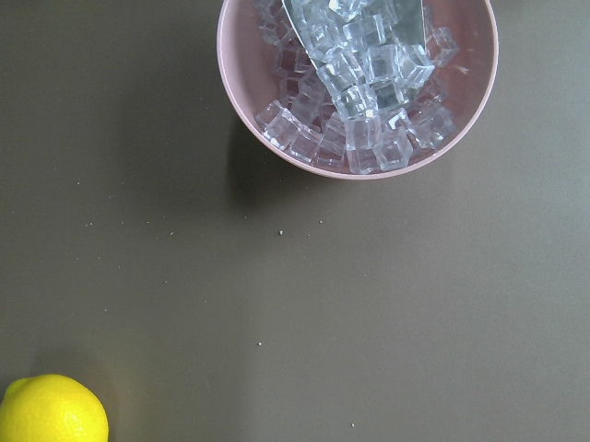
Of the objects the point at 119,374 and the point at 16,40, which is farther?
the point at 16,40

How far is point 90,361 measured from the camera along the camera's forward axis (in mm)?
371

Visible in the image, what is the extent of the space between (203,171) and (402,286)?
0.680 ft

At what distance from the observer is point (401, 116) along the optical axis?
0.321 m

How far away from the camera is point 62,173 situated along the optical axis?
1.272ft

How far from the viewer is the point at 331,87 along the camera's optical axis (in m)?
0.308

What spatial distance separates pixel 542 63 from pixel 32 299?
51.5 centimetres

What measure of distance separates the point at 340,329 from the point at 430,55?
24.2 cm

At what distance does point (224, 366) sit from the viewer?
372mm

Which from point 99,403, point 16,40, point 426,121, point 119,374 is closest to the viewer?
point 426,121

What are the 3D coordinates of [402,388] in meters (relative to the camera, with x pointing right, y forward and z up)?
(0.092, 0.371, -0.147)

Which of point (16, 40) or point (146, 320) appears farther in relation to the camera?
point (16, 40)

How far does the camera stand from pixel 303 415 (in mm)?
368

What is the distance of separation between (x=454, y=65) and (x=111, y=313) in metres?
0.359

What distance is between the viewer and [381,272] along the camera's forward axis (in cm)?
38.0

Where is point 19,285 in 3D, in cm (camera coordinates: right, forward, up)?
(-24.5, 37.8, -5.9)

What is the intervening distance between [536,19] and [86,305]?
1.621ft

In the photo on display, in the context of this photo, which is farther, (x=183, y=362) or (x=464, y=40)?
(x=183, y=362)

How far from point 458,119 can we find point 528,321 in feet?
0.644

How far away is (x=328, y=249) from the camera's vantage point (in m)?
0.382

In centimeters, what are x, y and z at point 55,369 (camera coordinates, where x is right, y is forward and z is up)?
(-20.9, 37.0, -13.1)

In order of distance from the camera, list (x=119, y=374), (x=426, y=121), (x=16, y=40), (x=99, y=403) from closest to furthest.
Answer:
(x=426, y=121) < (x=99, y=403) < (x=119, y=374) < (x=16, y=40)

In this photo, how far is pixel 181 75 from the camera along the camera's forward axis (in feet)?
1.305
